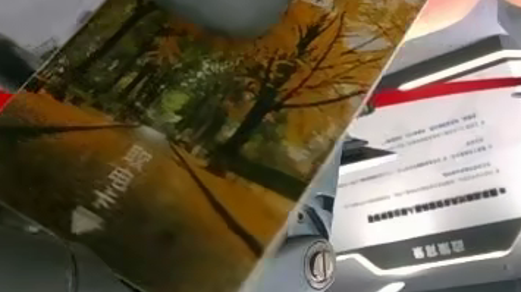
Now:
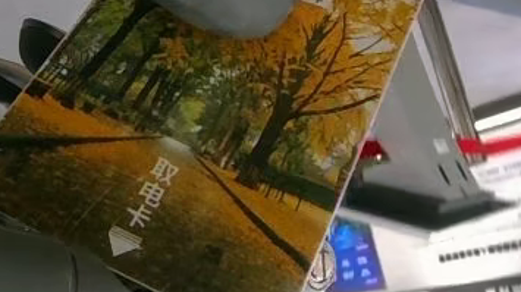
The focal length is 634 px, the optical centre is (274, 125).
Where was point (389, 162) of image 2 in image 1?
hidden
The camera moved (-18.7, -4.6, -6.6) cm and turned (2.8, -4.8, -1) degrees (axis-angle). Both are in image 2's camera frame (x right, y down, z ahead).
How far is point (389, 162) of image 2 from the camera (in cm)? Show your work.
Match in image 1: hidden, so can't triangulate
Depth by eye ~ 141.7 cm
